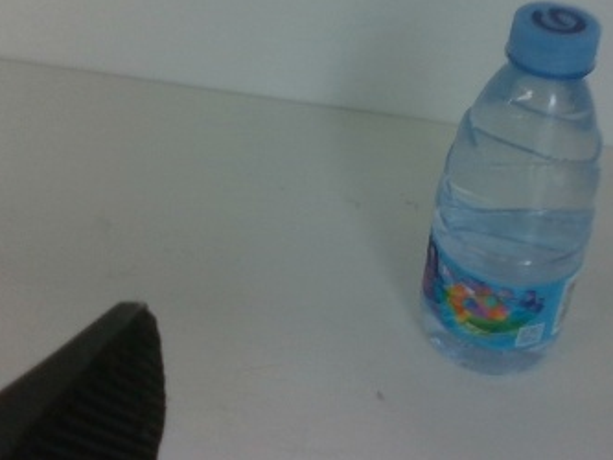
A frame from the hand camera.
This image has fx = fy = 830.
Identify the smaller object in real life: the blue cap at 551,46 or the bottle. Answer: blue cap
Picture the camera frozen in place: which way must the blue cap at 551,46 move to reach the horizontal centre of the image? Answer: left
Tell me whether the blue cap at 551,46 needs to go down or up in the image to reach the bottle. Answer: down
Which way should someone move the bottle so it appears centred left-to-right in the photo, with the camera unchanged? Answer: left
